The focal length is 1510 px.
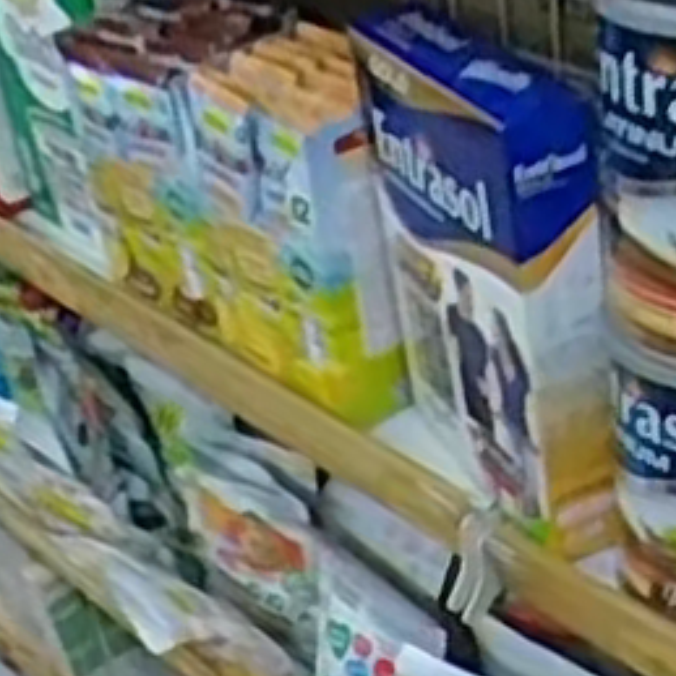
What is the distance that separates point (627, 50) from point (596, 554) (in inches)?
9.13

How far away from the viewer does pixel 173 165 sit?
0.739 meters

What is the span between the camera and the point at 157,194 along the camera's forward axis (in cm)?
76.5

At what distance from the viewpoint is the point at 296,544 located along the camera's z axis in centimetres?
90.5

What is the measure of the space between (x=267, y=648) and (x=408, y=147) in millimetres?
433

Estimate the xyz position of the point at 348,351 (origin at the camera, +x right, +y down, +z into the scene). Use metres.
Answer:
(0.005, 0.006, 0.693)

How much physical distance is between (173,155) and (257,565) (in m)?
0.308

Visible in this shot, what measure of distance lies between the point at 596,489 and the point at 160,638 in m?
0.377

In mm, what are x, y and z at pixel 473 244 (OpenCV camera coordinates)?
(50, -34, 563)

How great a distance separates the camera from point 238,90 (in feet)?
2.264

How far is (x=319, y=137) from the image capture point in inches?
25.26

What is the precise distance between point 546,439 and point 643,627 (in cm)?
8.0

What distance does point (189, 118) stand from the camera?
71.1 cm

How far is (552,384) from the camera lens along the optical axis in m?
0.558

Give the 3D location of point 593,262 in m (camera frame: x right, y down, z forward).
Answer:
(0.091, -0.027, 0.538)

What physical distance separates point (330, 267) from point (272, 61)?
112mm

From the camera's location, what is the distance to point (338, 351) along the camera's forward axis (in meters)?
0.689

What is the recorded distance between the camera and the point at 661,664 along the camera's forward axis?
0.553 meters
